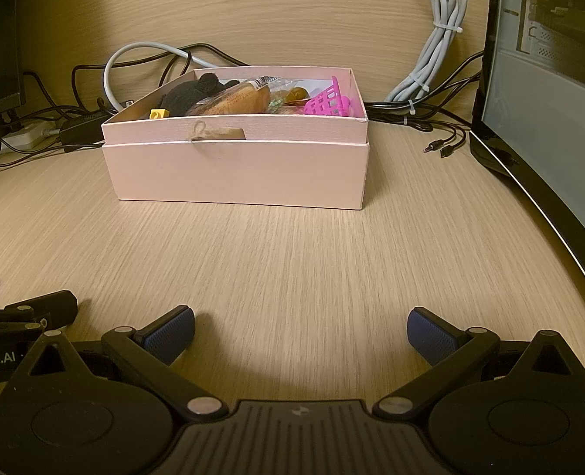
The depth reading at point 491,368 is 79 mm.
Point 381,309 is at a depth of 167 mm.
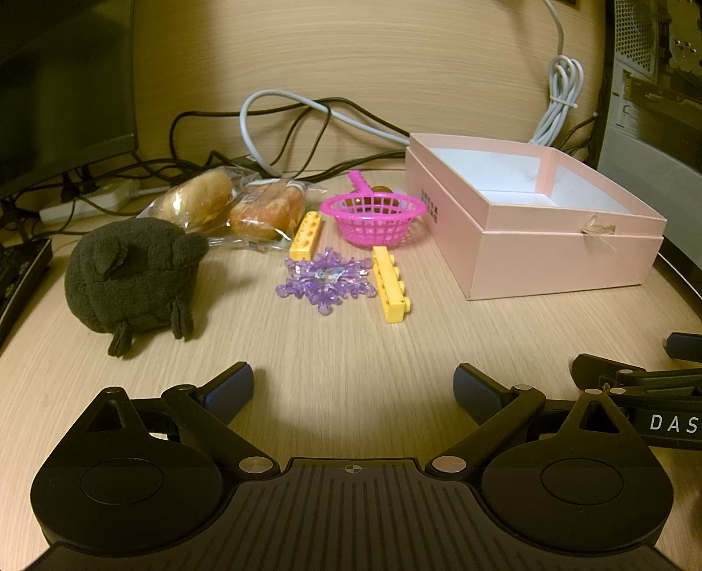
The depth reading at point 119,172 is 373 mm.
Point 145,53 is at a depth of 289 mm.
